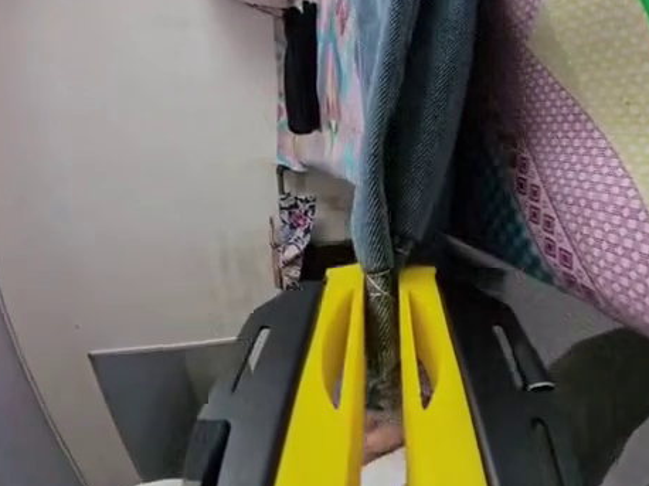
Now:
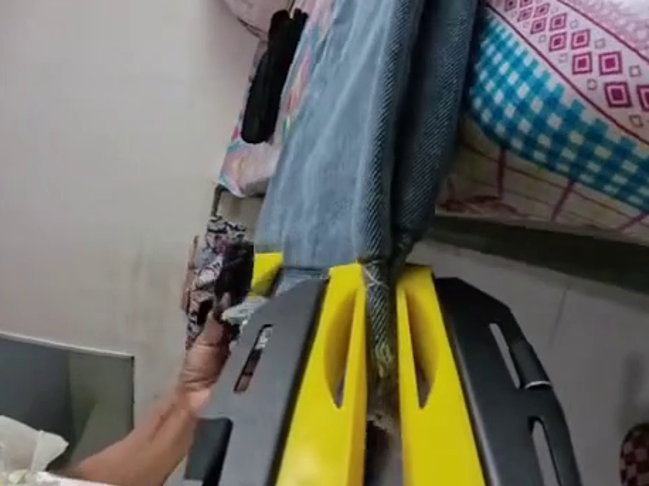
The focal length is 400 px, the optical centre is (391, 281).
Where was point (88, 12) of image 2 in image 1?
[99, 45]
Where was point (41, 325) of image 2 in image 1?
[151, 333]
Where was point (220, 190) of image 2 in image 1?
[281, 169]
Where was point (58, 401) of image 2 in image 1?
[183, 395]
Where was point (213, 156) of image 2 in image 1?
[264, 138]
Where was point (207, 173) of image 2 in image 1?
[264, 155]
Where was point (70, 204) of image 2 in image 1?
[145, 222]
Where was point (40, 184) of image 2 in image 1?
[112, 213]
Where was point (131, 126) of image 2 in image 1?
[178, 135]
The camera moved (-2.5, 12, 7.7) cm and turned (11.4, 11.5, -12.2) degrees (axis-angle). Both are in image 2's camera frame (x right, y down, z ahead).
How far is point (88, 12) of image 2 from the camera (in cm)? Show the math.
Match in image 1: (99, 45)
Lens distortion: too large to triangulate
Depth by eye ≈ 153.9 cm
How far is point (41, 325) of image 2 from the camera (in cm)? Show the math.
Match in image 1: (151, 333)
Lens distortion: too large to triangulate
Depth by eye ≈ 184.5 cm
